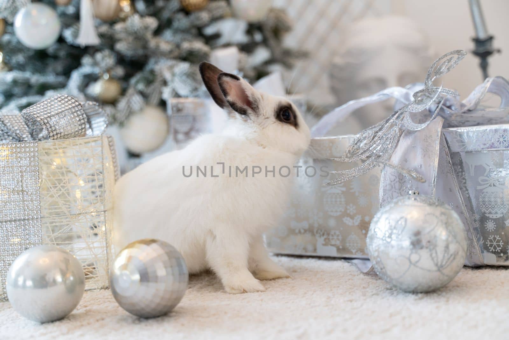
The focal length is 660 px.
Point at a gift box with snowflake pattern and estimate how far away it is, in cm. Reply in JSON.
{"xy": [326, 207], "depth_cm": 65.9}
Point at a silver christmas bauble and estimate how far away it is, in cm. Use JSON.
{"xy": [417, 244], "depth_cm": 49.0}
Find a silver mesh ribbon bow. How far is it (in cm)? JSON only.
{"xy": [397, 123], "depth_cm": 59.3}
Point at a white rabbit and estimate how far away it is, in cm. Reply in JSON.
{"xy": [221, 197], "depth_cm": 56.2}
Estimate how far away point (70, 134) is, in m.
0.582
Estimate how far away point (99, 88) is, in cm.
86.2
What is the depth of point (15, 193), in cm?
55.5
